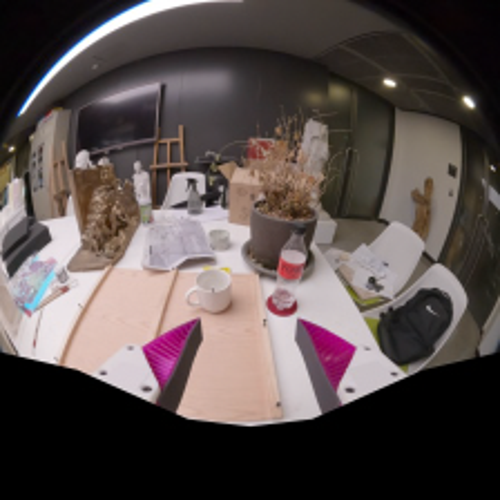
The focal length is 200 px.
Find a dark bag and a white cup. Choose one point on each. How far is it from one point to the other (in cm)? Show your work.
Dark bag: pixel (396, 335), depth ≈ 64.5 cm
White cup: pixel (208, 300), depth ≈ 44.9 cm
Offset across the image ≈ 83.2 cm
Depth offset = 64.5 − 44.9 = 19.6 cm
Straight-line distance = √(offset across the image² + depth offset²) = √(83.2² + 19.6²) = 85.5 cm
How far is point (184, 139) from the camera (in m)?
2.109
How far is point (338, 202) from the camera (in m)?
3.201
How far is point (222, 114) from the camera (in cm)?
203.1
